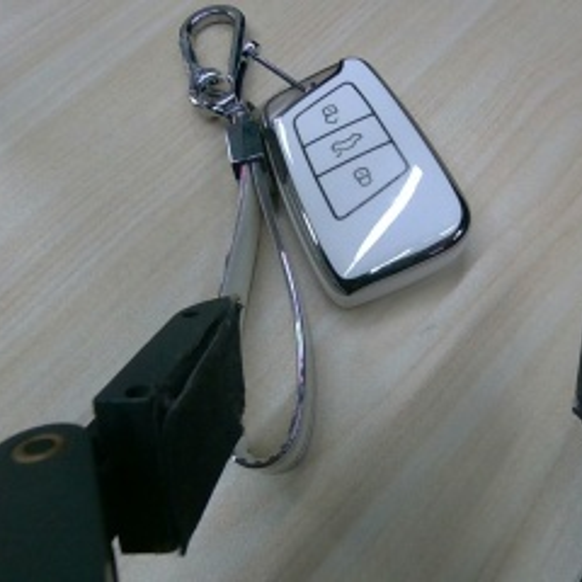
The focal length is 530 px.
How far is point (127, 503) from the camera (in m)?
0.07
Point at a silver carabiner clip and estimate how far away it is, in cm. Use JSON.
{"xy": [214, 88], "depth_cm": 15.8}
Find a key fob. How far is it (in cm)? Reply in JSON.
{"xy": [377, 209], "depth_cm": 12.9}
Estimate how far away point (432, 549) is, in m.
0.11
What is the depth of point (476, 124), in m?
0.15
